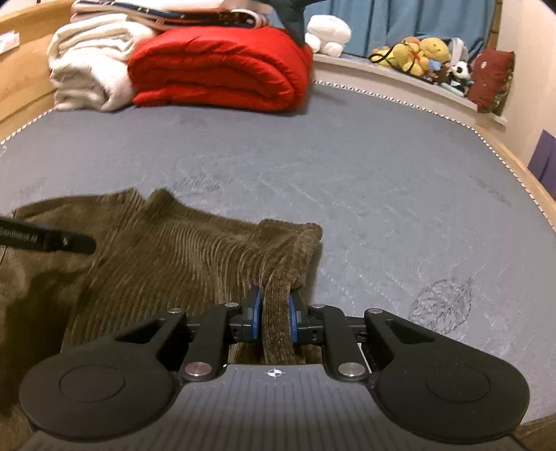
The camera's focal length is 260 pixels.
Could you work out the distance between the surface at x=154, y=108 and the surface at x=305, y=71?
Estimated: 50.7 cm.
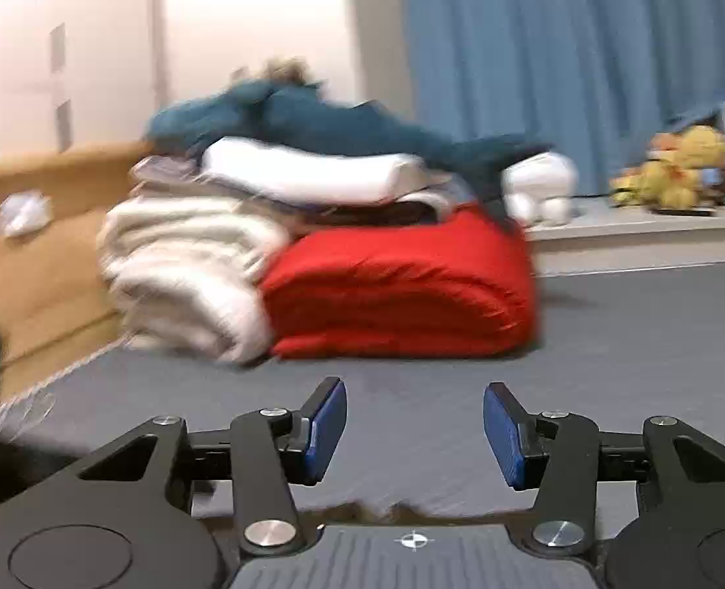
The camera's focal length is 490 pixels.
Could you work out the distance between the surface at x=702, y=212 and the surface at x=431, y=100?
Estimated: 126.4 cm.
